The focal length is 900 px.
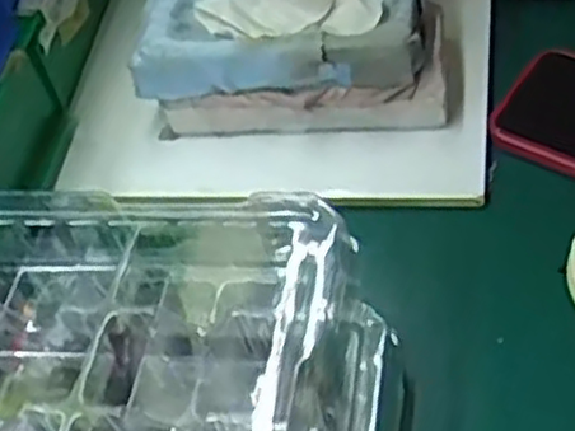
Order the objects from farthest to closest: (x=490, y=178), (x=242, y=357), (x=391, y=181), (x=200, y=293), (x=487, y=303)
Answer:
(x=391, y=181) → (x=490, y=178) → (x=487, y=303) → (x=200, y=293) → (x=242, y=357)

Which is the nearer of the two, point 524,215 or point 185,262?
point 185,262

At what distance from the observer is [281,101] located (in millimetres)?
507

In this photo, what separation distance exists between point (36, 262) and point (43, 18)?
0.590 feet

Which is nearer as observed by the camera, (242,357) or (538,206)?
(242,357)

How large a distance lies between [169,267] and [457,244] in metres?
0.159

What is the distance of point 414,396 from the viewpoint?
426 mm

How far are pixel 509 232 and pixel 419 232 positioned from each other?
1.90 inches

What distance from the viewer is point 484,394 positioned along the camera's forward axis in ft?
1.391

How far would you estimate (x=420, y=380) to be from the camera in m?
0.430

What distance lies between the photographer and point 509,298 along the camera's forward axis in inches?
17.78

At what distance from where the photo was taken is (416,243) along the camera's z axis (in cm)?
47.8

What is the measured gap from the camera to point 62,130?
1.864ft

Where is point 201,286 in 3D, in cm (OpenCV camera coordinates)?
(-3.8, 3.2, 40.6)

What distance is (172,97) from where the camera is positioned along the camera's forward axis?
52.5 centimetres

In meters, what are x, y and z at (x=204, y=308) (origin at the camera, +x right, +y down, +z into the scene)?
(-0.037, 0.041, 0.402)

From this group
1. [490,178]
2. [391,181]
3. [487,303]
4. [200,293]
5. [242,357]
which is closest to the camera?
[242,357]

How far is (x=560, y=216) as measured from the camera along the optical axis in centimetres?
47.4

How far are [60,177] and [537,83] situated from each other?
302mm

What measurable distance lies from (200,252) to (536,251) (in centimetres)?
17.8

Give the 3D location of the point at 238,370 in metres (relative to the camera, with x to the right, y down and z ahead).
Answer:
(-0.019, 0.062, 0.360)

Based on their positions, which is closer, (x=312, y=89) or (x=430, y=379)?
(x=430, y=379)

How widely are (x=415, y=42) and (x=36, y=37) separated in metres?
0.220
